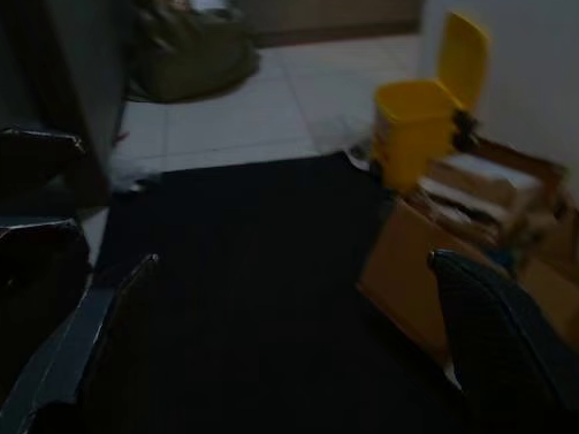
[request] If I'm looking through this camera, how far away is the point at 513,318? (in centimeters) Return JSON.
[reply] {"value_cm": 8.1}
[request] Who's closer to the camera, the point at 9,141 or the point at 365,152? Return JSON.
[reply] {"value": "point at 9,141"}
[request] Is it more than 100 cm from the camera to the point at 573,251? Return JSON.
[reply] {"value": false}
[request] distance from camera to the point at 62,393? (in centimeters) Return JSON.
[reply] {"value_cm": 6.6}
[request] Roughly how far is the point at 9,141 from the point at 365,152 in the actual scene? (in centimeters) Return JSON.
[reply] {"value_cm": 125.5}
